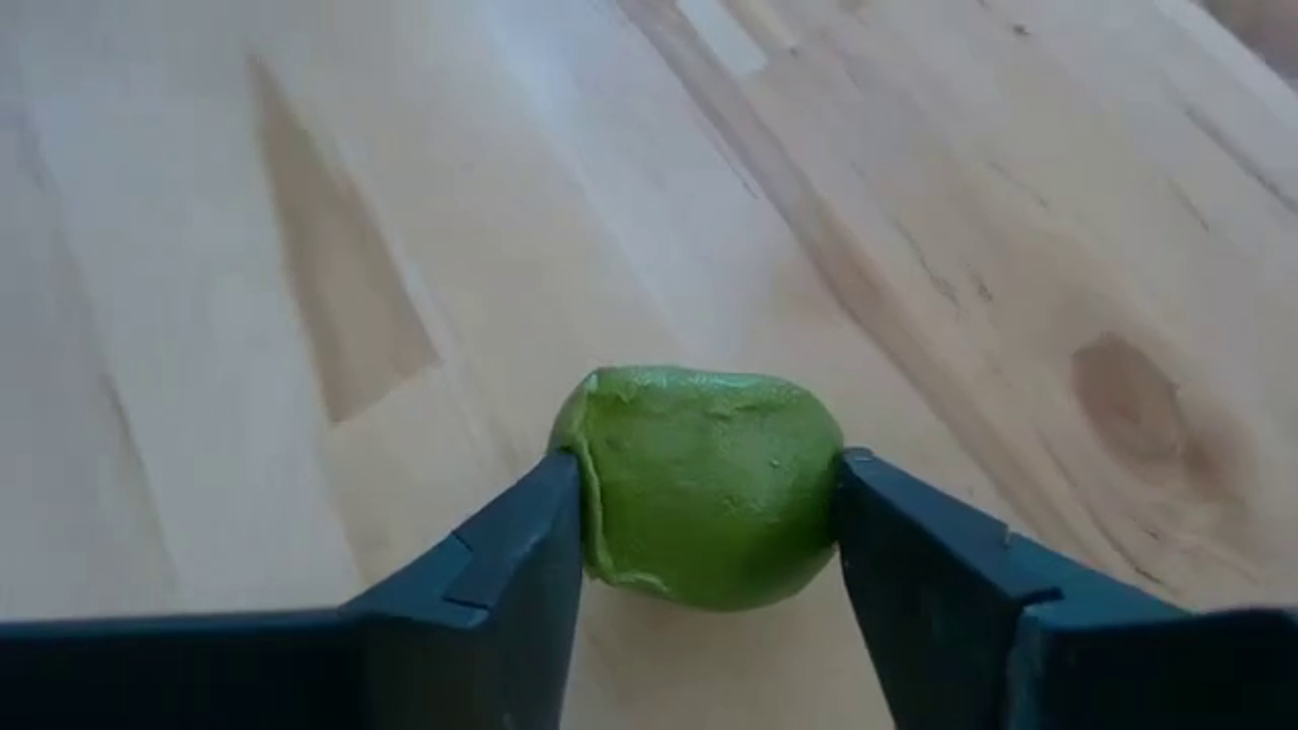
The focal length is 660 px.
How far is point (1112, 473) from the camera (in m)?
0.118
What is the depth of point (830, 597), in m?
0.122
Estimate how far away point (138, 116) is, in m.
0.178
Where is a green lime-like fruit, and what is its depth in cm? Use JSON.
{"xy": [704, 447], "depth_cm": 9.9}
